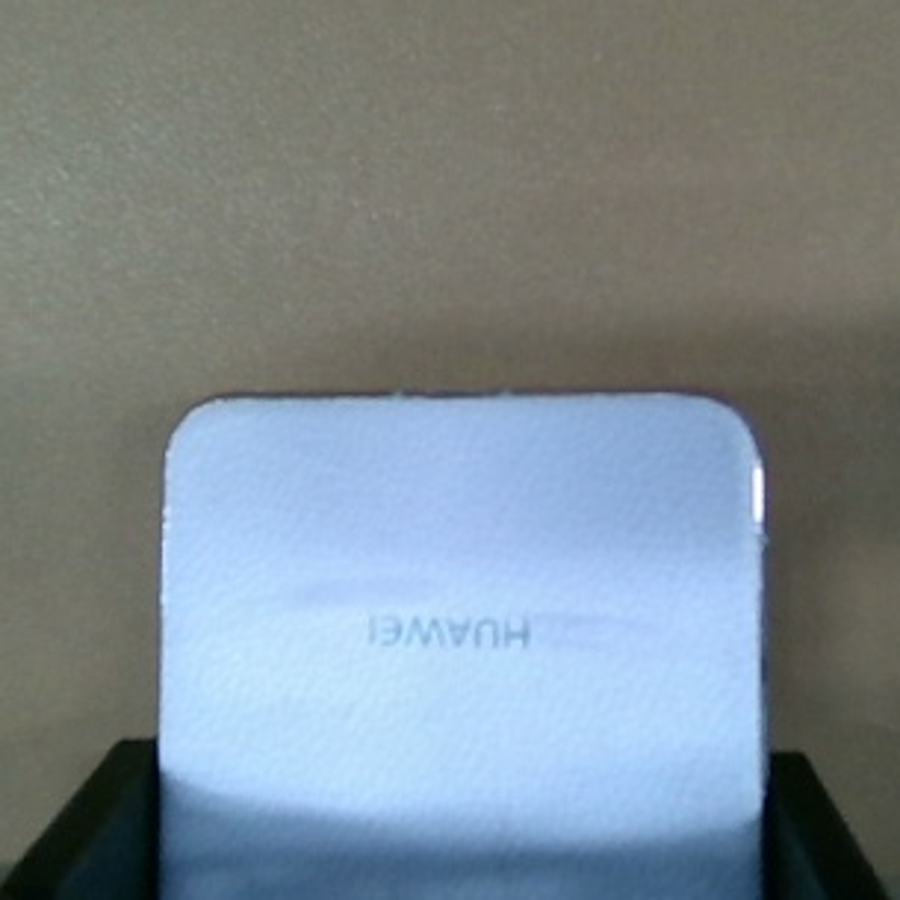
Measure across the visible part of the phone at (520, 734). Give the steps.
Real size: about 7.2 cm
Edge pixels: (160, 734), (762, 734)
Apparent size = 762 - 160 = 602 px
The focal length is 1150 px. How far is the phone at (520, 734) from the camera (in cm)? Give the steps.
Distance = focal length * real size / apparent size = 1150 * 7.2 / 602 = 13.8 cm
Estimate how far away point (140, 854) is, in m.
0.14
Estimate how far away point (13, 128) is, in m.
0.15
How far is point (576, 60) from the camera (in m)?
0.15
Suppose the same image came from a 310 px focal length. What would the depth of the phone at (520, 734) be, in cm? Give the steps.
Distance = focal length * real size / apparent size = 310 * 7.2 / 602 = 3.7 cm
